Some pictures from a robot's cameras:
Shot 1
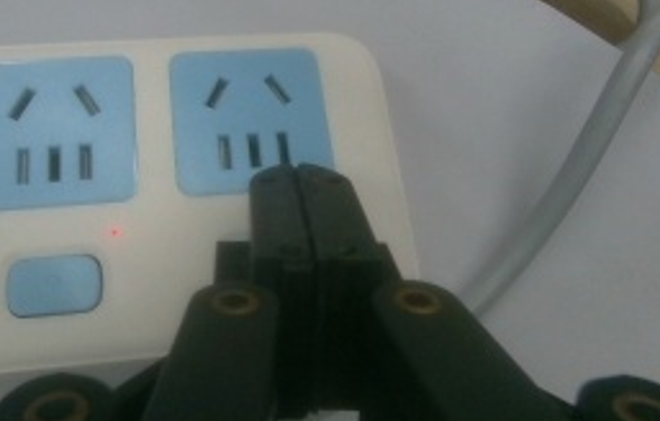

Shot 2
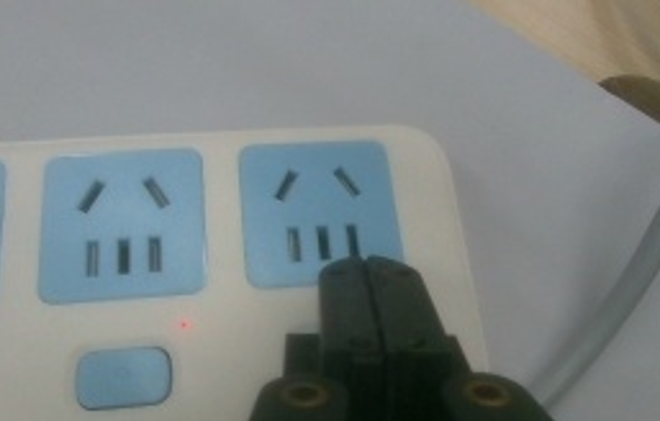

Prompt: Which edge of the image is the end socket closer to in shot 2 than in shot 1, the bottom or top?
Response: bottom

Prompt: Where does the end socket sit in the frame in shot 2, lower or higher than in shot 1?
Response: lower

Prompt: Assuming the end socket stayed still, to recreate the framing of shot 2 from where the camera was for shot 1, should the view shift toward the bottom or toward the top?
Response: toward the top

